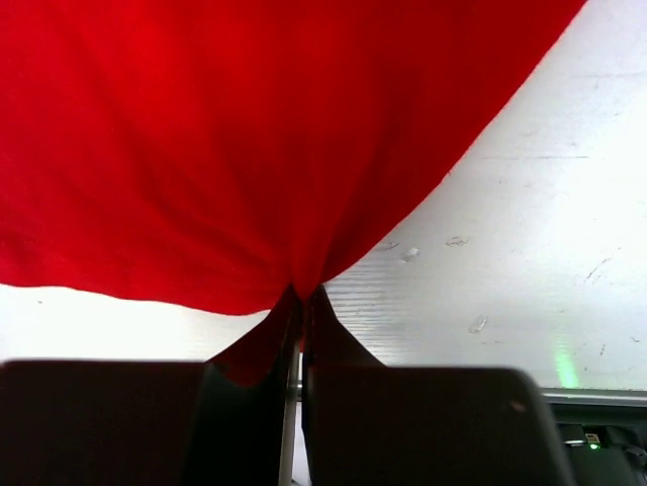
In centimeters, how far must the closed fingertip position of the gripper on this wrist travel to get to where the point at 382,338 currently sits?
4.4

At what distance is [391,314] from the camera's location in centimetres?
15.7

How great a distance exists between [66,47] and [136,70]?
0.016 meters

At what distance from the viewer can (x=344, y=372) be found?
0.033 metres

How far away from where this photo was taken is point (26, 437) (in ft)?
0.099

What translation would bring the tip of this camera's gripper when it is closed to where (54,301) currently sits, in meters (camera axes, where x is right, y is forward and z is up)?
(-0.107, 0.015, -0.005)

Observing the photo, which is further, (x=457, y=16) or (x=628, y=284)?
(x=628, y=284)

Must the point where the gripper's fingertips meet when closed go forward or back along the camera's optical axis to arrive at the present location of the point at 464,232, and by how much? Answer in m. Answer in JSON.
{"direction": "back", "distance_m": 0.028}

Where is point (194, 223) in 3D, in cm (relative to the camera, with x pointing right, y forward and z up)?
(-4.0, 12.2, 0.8)

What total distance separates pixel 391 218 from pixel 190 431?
9.4cm

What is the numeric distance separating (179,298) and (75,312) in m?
0.053

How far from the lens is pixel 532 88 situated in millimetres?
88

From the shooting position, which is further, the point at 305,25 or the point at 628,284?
the point at 628,284

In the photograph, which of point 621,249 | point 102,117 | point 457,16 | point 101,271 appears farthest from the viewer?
point 101,271

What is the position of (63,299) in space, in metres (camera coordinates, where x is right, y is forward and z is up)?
(-0.108, 0.163, -0.021)

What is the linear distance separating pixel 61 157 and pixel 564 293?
0.551 ft

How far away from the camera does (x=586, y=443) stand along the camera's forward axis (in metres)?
0.202

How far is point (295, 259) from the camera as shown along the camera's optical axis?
5.12 inches

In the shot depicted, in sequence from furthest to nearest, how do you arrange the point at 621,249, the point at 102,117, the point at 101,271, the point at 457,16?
1. the point at 101,271
2. the point at 621,249
3. the point at 102,117
4. the point at 457,16

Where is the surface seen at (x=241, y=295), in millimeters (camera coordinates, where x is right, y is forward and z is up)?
(-31, 150, -17)

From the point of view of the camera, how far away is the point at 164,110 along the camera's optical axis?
9.8 cm

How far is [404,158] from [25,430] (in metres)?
0.093

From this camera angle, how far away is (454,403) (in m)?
0.032

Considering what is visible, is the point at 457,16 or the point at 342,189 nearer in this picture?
the point at 457,16

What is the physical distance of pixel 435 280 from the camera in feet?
0.459

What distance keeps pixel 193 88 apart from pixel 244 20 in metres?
0.021

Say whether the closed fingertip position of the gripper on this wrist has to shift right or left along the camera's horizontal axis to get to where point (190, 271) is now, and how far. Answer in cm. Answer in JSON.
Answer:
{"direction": "left", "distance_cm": 4.1}
